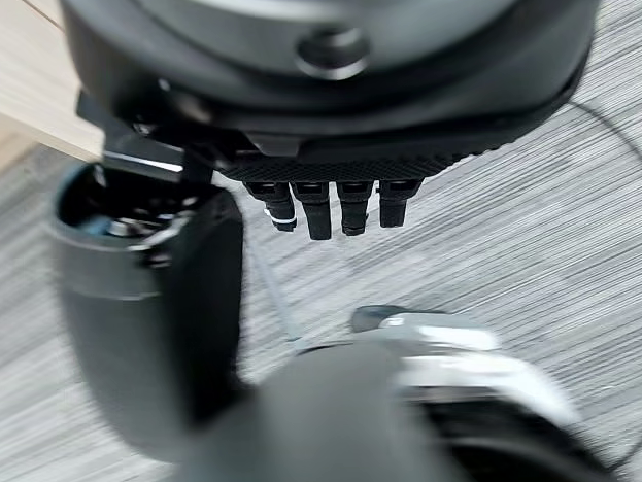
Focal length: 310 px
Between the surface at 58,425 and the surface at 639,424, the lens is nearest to the surface at 639,424.
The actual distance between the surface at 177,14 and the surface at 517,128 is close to 6.0 cm.
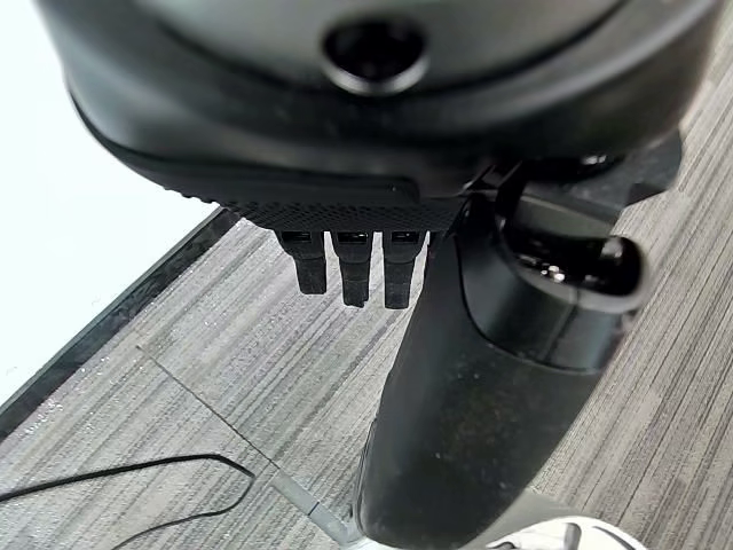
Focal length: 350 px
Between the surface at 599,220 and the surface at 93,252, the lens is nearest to the surface at 599,220.
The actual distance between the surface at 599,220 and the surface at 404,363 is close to 5.0 cm.
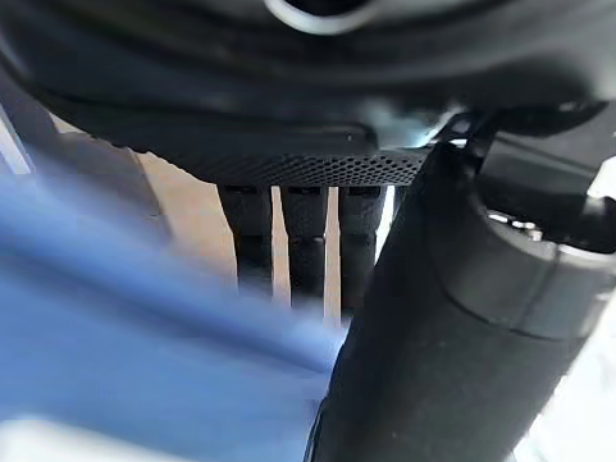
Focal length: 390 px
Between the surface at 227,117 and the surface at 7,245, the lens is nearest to the surface at 227,117.
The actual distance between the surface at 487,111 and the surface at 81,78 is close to 5.8 cm.
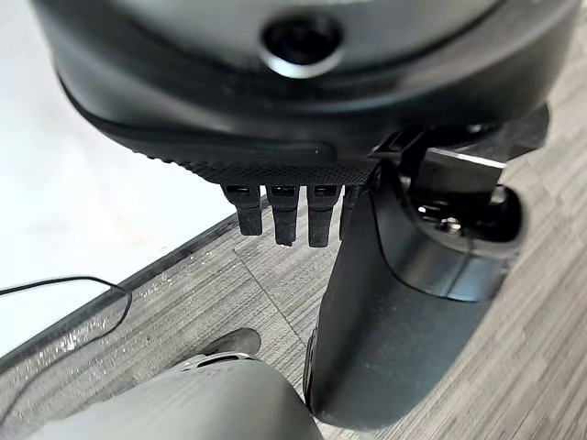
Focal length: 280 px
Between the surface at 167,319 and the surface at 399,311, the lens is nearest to the surface at 399,311.
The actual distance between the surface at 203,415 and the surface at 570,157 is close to 145.8 cm.
